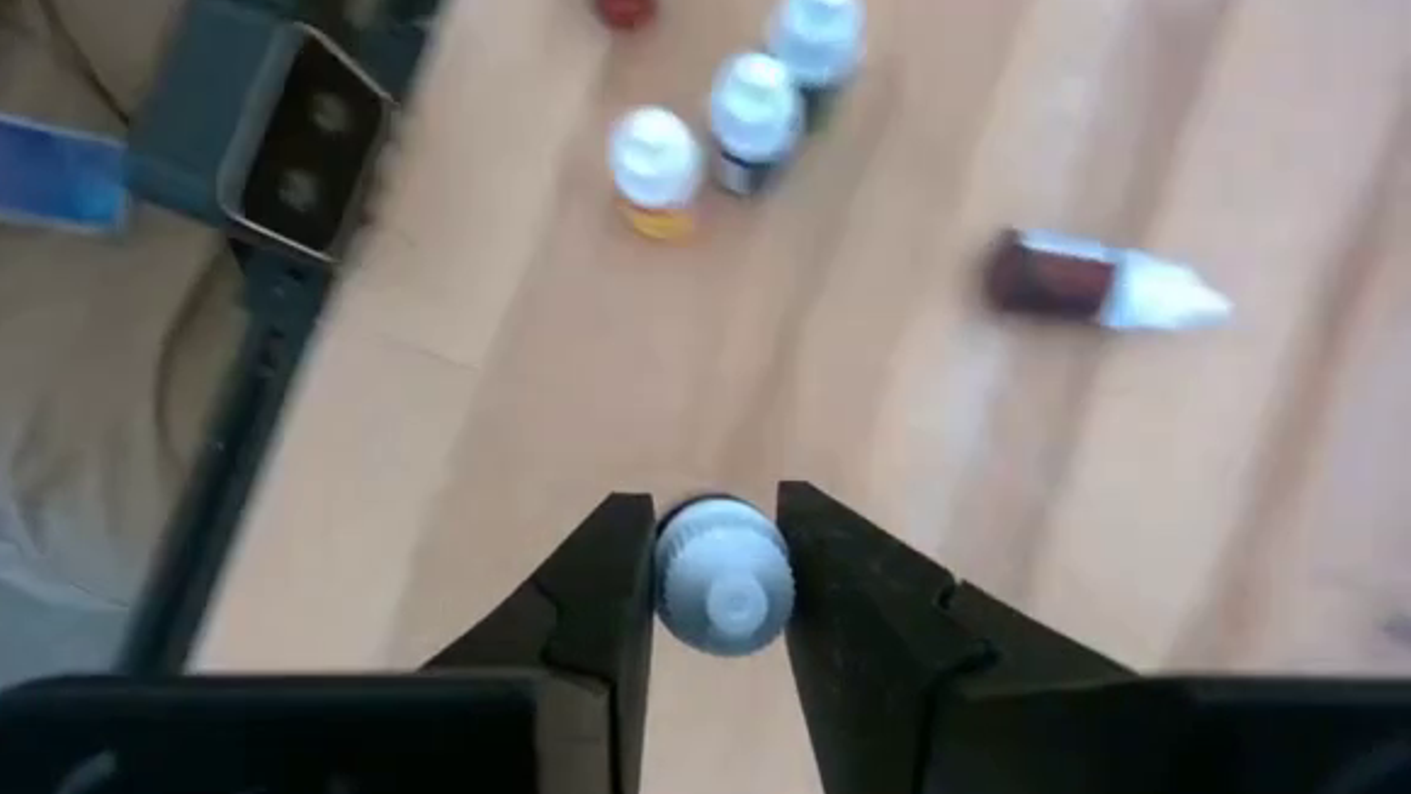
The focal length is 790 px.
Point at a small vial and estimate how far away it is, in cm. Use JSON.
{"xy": [1067, 278], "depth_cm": 16.8}
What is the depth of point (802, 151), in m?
0.192
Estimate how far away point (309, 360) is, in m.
0.200
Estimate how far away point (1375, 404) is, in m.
0.177
